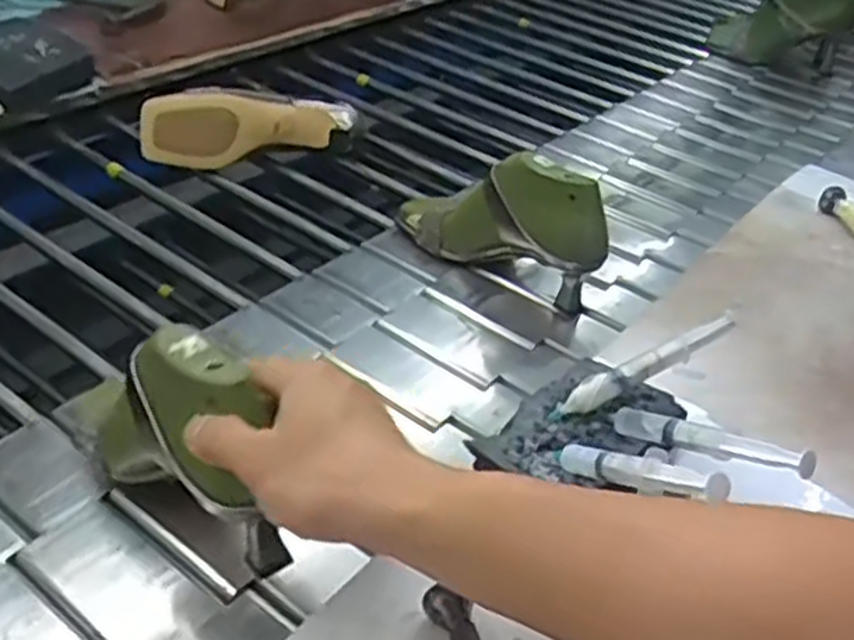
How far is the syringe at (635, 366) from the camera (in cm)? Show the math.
Endpoints: (554, 415), (733, 314)
Actual size ≈ 13.5 cm
Size in the image = √((733 - 554)² + (415 - 314)²) = 206 px
Focal length ≈ 870 px
Depth = focal length × actual size / size in the image = 870 × 13.5 / 206 = 57.0 cm
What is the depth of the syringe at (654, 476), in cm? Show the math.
Endpoints: (557, 456), (729, 493)
Actual size ≈ 9.6 cm
Size in the image = √((729 - 557)² + (493 - 456)²) = 176 px
Depth = focal length × actual size / size in the image = 870 × 9.6 / 176 = 47.5 cm
